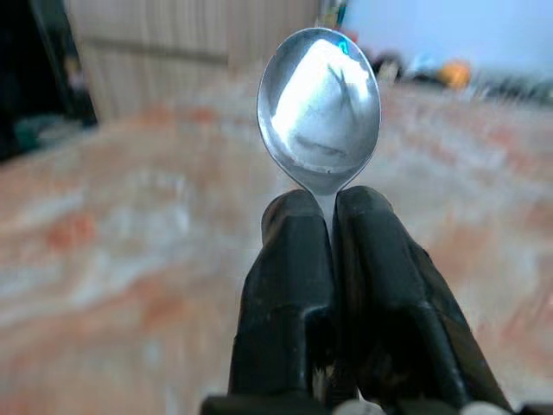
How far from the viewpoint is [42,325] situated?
8.99 inches

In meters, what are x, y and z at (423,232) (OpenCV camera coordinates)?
(0.136, 0.025, 0.327)

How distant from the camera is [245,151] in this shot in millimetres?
452

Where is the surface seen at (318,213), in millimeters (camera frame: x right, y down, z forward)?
(10, 2, 86)

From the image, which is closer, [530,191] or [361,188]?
[361,188]

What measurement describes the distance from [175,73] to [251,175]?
27.68 inches

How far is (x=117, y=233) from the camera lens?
306 millimetres

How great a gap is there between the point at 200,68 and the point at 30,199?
0.679 meters

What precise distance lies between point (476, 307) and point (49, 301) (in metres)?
0.305

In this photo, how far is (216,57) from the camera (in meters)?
0.885

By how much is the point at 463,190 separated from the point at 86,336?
390 millimetres

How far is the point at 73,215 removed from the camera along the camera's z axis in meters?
0.325

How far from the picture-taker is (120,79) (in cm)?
106.9

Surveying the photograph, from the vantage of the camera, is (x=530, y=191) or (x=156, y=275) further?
(x=530, y=191)

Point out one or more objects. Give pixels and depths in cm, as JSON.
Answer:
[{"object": "spoon", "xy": [318, 108], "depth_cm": 11.3}]

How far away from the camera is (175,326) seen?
23.0 cm

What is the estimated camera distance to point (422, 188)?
1.292ft

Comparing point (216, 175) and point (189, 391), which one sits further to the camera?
point (216, 175)
